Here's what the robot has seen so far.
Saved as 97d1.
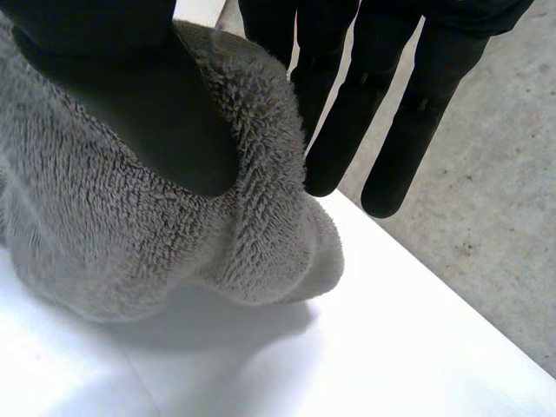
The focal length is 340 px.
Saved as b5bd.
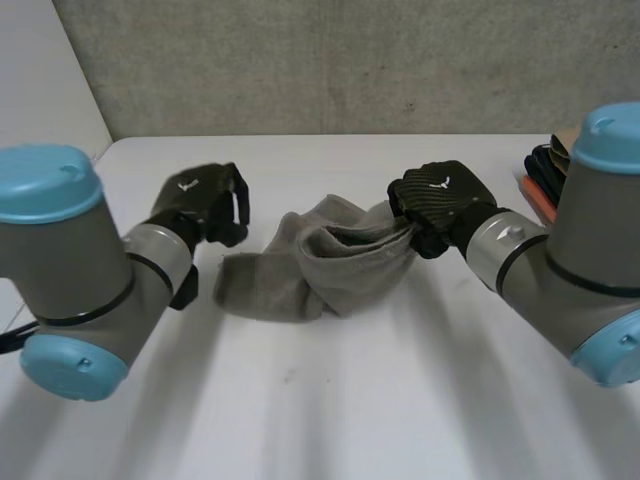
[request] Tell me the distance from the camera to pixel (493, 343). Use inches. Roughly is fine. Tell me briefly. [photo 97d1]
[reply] 20 inches or so.
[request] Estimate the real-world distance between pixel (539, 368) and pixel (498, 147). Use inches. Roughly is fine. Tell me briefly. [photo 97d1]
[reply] Close to 14 inches.
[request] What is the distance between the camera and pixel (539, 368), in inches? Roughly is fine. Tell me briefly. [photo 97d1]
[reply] Around 21 inches.
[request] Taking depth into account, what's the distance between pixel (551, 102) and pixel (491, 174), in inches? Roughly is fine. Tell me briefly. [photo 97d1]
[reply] Close to 5 inches.
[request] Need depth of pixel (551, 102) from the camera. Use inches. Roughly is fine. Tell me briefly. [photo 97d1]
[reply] Looks like 20 inches.
